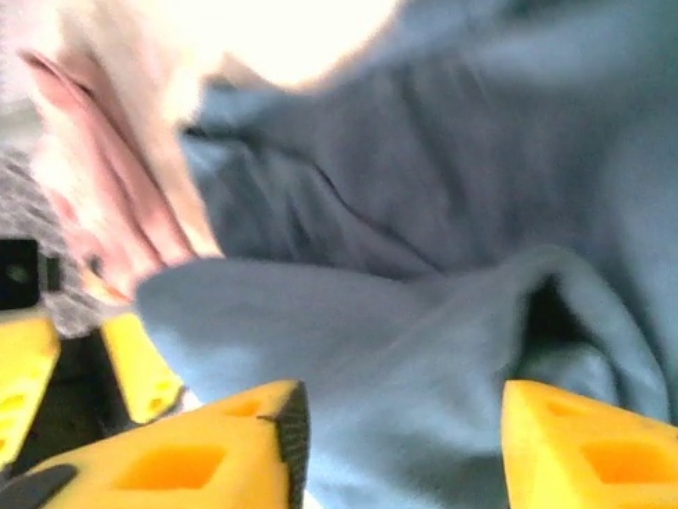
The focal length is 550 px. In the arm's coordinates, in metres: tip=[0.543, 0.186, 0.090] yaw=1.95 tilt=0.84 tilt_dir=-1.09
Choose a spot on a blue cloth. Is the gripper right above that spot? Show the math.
Blue cloth: pixel (485, 212)
Spot straight below the gripper: (590, 264)
Gap right in the picture ~ -0.039 m
Gap up in the picture ~ -0.007 m, ignoring height (the point only appears above the landing spot because of the viewpoint)
Picture right, in the arm's axes = (cos(yaw), sin(yaw)) = (cos(1.95), sin(1.95)) = (-0.370, 0.929)
Picture up, in the arm's axes = (-sin(yaw), cos(yaw)) = (-0.929, -0.370)
Move = gap right * picture right + gap up * picture up = -0.039 * (-0.370, 0.929) + (-0.007) * (-0.929, -0.370) = (0.021, -0.034) m
Target = tip + move = (0.543, 0.186) + (0.021, -0.034) = (0.564, 0.152) m
Distance to move = sqrt(0.021**2 + (-0.034)**2) = 0.040 m
Lined up (within 0.02 m)? 0.040 >= 0.02, so no
